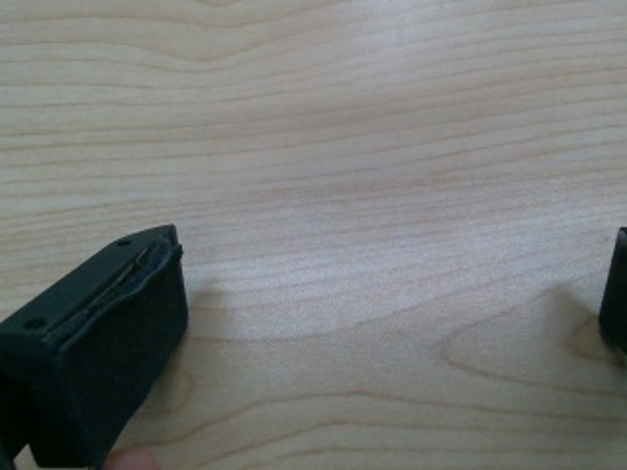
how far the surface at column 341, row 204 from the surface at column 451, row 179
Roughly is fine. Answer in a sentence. It's about 31 millimeters.
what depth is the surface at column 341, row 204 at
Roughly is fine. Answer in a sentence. The depth is 114 millimeters.
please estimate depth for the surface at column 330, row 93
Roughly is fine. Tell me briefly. About 130 millimeters from the camera.
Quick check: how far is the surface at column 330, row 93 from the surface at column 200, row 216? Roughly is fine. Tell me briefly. Around 54 millimeters, point to point.
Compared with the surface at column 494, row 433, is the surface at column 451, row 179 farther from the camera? yep
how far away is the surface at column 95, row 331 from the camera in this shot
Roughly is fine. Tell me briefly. Depth: 63 millimeters.
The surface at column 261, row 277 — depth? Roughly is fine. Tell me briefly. Approximately 108 millimeters.
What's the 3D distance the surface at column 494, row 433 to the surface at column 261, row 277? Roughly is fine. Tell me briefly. About 64 millimeters apart.
